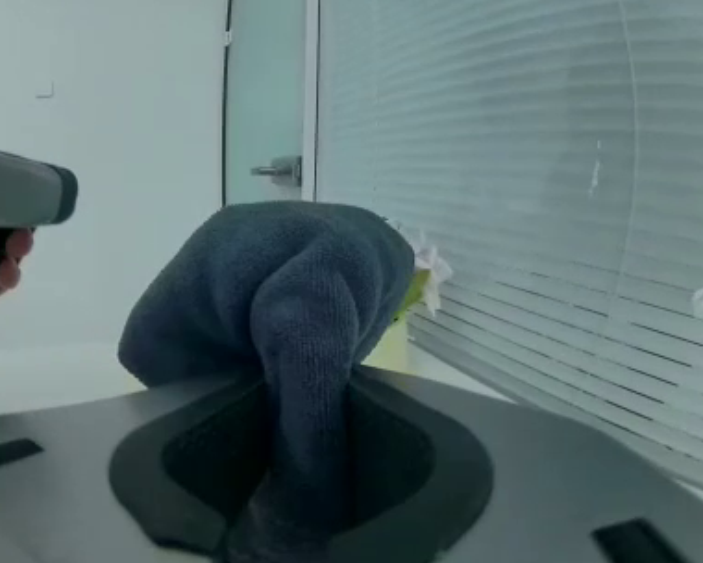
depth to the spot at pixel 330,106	0.50 m
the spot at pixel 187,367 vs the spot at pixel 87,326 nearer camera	the spot at pixel 187,367
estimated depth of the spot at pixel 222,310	0.09 m
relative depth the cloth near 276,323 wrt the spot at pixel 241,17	-0.72 m
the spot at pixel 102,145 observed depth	0.88 m
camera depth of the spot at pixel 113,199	1.00 m
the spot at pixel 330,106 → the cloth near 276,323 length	0.56 m
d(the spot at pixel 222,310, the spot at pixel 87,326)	1.71 m
